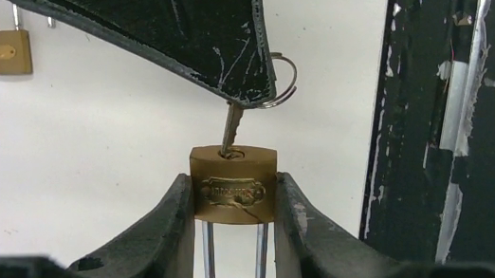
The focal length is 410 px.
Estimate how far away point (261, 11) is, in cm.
11.7
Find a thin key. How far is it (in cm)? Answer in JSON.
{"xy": [234, 111], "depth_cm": 14.0}
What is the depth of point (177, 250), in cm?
8.3
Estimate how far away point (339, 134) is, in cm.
36.0
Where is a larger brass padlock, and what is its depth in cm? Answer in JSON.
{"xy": [234, 179], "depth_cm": 13.7}
